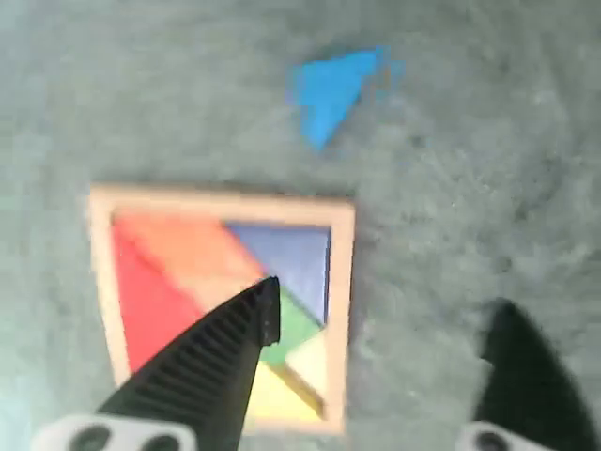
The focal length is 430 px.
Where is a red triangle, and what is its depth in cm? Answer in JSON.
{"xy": [157, 312], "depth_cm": 22.5}
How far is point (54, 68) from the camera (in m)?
0.196
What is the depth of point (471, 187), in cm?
18.3
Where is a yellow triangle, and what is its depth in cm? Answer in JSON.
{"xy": [305, 359], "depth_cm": 22.1}
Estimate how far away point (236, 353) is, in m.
0.097
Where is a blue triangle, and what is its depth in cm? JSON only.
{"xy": [329, 85], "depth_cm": 17.8}
